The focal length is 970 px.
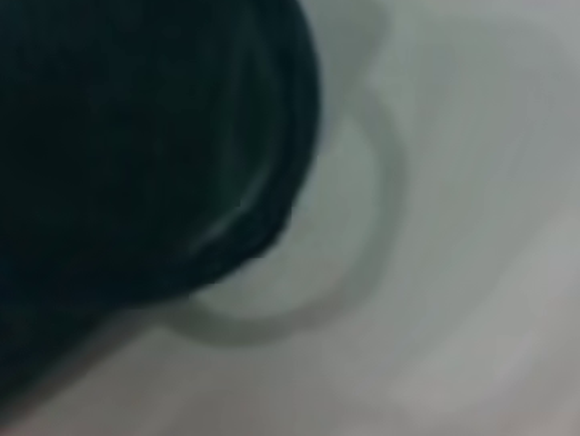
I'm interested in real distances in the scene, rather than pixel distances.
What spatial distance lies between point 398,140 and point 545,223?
6.7cm

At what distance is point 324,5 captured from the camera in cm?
43.0

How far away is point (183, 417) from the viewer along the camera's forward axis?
1.102 ft

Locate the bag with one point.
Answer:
[21,117]

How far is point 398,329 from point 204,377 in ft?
0.23

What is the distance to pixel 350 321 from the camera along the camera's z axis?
34.5cm

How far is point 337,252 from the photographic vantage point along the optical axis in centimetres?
36.1

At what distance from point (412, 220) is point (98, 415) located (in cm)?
13.3

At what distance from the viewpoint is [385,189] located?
0.37m

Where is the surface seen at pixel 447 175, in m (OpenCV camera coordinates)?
(0.061, -0.016, 0.372)

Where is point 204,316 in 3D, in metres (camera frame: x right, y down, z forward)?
(-0.031, 0.036, 0.355)

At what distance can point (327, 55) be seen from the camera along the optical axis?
0.41m

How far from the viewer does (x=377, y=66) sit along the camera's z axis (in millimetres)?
406

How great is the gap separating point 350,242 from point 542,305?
7.3 centimetres

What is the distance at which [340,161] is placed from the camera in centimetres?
38.3
